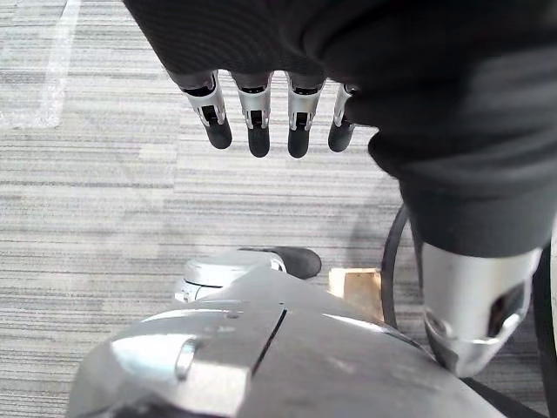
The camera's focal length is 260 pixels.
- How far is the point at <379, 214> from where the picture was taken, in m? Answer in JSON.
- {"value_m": 0.568}
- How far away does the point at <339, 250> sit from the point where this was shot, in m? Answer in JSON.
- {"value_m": 0.551}
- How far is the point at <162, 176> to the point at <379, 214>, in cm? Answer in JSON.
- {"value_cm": 47.5}
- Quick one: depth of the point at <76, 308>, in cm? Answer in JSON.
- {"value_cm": 51.8}
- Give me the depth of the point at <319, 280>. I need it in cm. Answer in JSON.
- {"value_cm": 53.7}
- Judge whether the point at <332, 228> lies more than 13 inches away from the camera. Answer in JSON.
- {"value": true}
